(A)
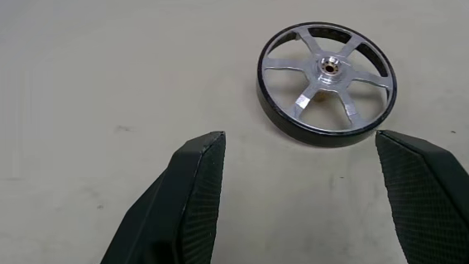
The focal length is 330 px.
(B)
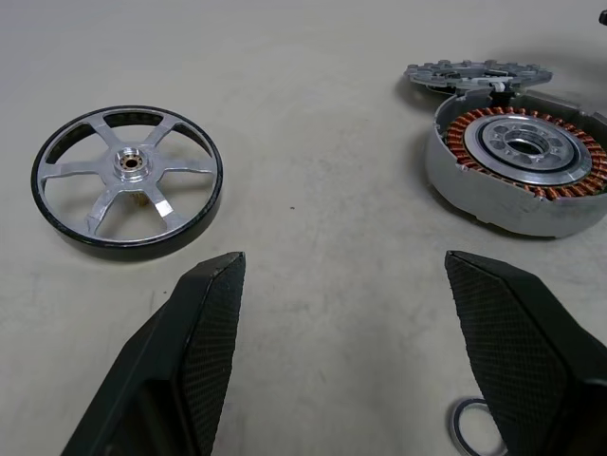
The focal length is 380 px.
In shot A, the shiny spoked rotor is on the right.
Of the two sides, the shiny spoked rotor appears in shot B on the left.
